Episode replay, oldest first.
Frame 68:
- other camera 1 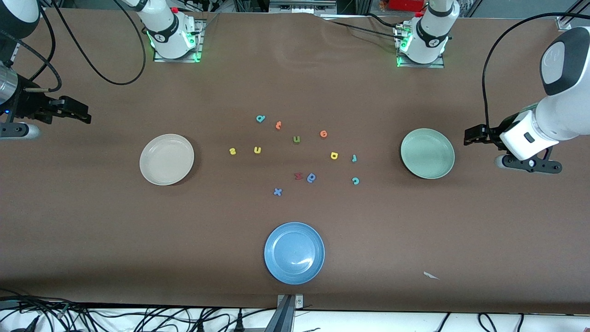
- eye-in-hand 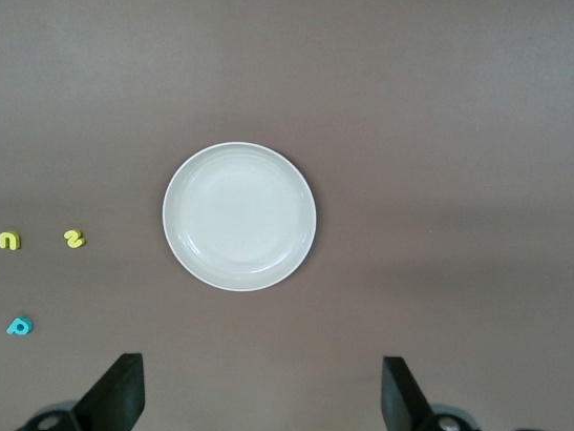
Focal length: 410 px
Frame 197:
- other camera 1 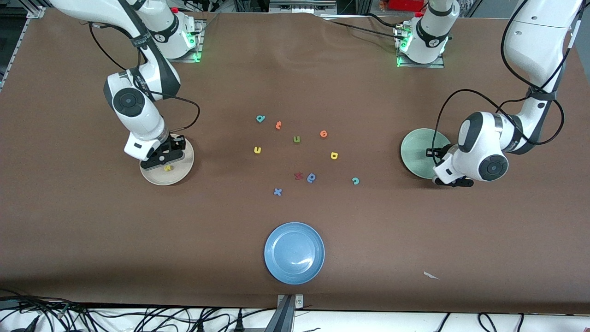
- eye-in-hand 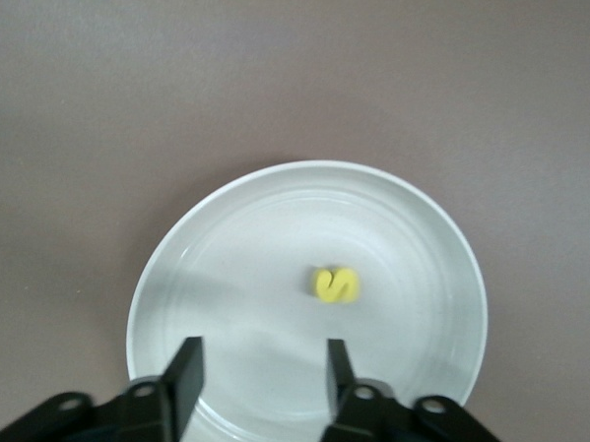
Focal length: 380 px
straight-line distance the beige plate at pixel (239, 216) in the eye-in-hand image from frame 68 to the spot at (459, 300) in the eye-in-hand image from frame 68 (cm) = 32.9
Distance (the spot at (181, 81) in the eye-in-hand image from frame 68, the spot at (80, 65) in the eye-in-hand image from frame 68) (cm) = 12.8
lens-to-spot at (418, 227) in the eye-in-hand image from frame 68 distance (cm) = 54.5
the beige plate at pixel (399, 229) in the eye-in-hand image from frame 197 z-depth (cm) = 21.6
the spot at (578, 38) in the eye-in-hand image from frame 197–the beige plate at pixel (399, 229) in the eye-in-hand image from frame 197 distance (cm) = 15.7
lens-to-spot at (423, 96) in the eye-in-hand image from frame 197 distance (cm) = 21.8
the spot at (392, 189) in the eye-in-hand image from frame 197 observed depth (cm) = 20.4
